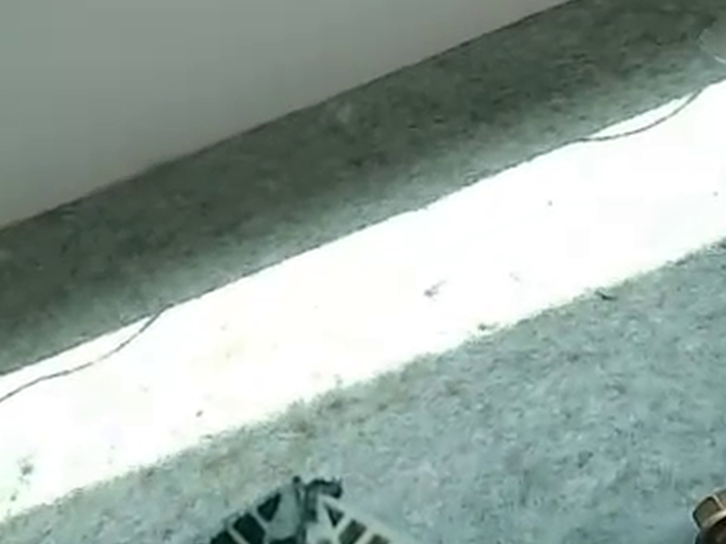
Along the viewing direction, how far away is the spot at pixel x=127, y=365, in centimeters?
The spot at pixel x=127, y=365 sits 36.2 cm from the camera.
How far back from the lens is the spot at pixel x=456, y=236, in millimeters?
The spot at pixel x=456, y=236 sits 375 mm from the camera.
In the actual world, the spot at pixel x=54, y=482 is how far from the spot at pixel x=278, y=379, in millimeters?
Measured point to point, the spot at pixel x=54, y=482 and the spot at pixel x=278, y=379 are 86 mm apart.
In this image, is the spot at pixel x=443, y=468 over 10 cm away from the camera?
yes
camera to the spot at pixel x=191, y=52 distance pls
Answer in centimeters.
The z-distance from the camera to the spot at pixel x=191, y=52 is 46.1 cm.
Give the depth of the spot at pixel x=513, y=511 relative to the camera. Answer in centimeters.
The distance from the camera to the spot at pixel x=513, y=511 is 26.5 cm.
